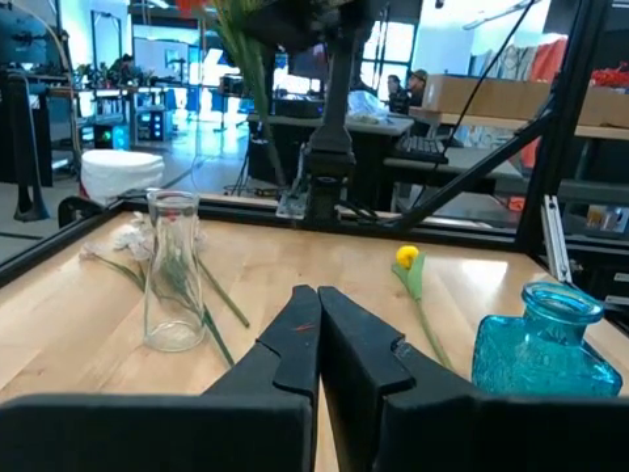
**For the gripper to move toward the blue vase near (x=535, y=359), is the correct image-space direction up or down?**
Down.

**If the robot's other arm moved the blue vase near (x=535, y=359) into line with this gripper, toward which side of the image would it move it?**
Left.

